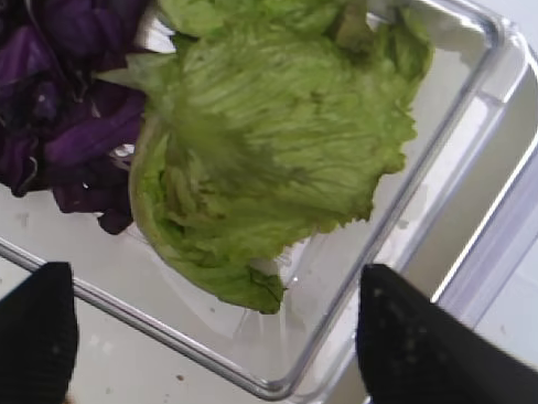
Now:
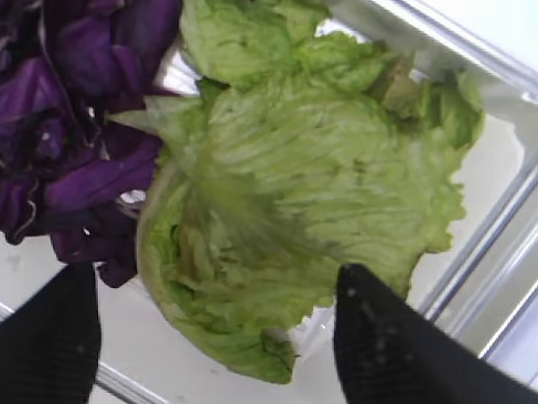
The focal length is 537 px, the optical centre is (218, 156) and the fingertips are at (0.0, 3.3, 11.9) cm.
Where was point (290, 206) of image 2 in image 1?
[258, 138]
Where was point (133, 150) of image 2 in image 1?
[121, 106]
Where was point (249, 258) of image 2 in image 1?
[225, 189]
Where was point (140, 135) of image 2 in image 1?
[124, 90]
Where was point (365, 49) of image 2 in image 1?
out of view
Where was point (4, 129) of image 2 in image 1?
[3, 92]
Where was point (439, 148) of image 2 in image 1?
[389, 77]
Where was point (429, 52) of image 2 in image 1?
out of view
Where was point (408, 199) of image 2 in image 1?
[363, 124]
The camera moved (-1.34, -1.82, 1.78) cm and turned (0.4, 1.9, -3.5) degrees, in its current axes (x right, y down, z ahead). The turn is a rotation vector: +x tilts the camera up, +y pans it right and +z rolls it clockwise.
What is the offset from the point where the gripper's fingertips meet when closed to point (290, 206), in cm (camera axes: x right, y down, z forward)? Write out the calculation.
In image 1: (258, 138)
Lens distortion: small
Corrected for the turn = (258, 138) rotated by (-0.4, -1.9, 3.5) degrees = (241, 144)
Parallax in y = 144 - 206 = -62 px
Pixels from centre = 144 - 156 = -12 px
Depth = (focal length · move down - pixels from centre · move ahead) / parallax = (537 · (-1.82) - (-12) · 1.78) / (-62) = (-977.34 - (-21.36)) / (-62) = -955.98 / (-62) = 15.4 cm
Right of the camera = (x - centre x) · depth / focal length = (290 - 218) · 15.4 / 537 = 2.1 cm
Down from the camera = (y - centre y) · depth / focal length = (206 - 156) · 15.4 / 537 = 1.4 cm
From the fingertips = (right, down, depth) - fingertips = (2.1, 1.4, 15.4) - (0.0, 3.3, 11.9) = (2.1, -1.9, 3.5) cm
Between the fingers? no
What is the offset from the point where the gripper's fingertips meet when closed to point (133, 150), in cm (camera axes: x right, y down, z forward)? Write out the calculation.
In image 1: (121, 106)
Lens distortion: small
Corrected for the turn = (121, 106) rotated by (-0.4, -1.9, 3.5) degrees = (106, 103)
Parallax in y = 103 - 150 = -47 px
Pixels from centre = 103 - 156 = -53 px
Depth = (focal length · move down - pixels from centre · move ahead) / parallax = (537 · (-1.82) - (-53) · 1.78) / (-47) = (-977.34 - (-94.34)) / (-47) = -883 / (-47) = 18.8 cm
Right of the camera = (x - centre x) · depth / focal length = (133 - 218) · 18.8 / 537 = -3.0 cm
Down from the camera = (y - centre y) · depth / focal length = (150 - 156) · 18.8 / 537 = -0.2 cm
From the fingertips = (right, down, depth) - fingertips = (-3.0, -0.2, 18.8) - (0.0, 3.3, 11.9) = (-3.0, -3.5, 6.9) cm
Between the fingers? no
